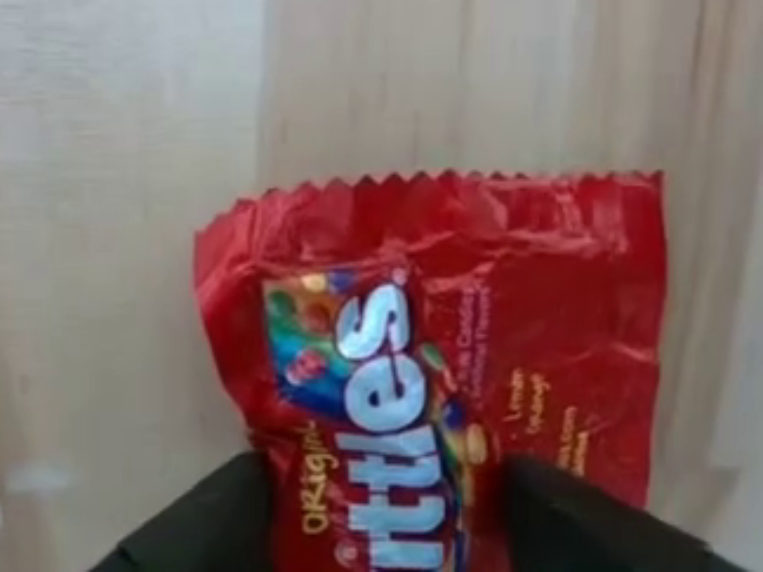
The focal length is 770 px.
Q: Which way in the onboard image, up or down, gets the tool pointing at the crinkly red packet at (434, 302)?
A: The answer is up.
